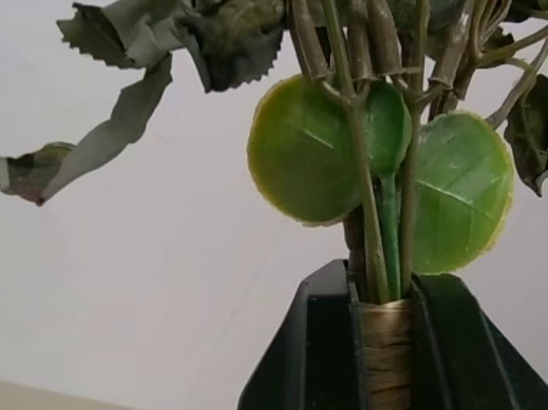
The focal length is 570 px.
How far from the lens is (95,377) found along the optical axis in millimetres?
568

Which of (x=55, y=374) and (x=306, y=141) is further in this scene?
(x=55, y=374)

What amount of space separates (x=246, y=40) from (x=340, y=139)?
2.5cm

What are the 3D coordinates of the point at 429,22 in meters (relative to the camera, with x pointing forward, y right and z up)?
(0.096, 0.027, 0.031)

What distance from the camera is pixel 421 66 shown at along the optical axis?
3.67 inches

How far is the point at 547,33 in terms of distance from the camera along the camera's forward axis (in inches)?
4.57

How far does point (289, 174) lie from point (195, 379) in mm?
584

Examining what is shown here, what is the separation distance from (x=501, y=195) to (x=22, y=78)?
17.61 inches

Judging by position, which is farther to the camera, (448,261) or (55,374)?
(55,374)

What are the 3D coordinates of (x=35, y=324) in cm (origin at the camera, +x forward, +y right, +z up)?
(52.0, -21.4, -10.8)

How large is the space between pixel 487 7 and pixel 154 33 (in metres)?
0.058

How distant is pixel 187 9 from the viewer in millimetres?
100

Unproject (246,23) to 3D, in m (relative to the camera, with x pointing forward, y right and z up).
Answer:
(0.100, -0.005, 0.031)

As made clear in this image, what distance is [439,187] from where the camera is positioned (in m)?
0.093

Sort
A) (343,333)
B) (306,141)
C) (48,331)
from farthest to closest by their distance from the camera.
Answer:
(48,331) > (306,141) > (343,333)

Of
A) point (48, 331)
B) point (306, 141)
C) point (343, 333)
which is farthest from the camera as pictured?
point (48, 331)

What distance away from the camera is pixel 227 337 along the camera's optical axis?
2.118 ft

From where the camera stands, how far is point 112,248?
0.540 metres

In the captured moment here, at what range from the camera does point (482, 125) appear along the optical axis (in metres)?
0.096

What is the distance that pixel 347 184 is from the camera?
0.309 ft

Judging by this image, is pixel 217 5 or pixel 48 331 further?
pixel 48 331

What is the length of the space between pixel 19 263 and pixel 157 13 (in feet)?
1.482

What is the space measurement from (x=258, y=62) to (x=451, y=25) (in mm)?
34
